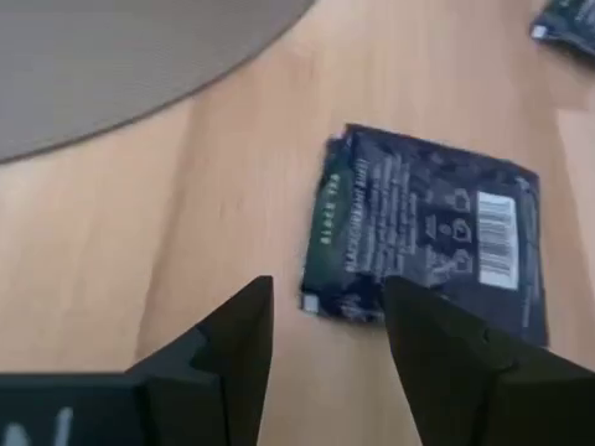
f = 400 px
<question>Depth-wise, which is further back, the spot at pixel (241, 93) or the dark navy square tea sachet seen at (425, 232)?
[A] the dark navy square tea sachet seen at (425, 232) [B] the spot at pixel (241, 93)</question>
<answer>[B]</answer>
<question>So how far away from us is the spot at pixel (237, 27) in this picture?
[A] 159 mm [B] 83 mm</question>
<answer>[A]</answer>
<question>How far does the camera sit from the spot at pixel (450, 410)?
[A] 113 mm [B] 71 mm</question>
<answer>[B]</answer>
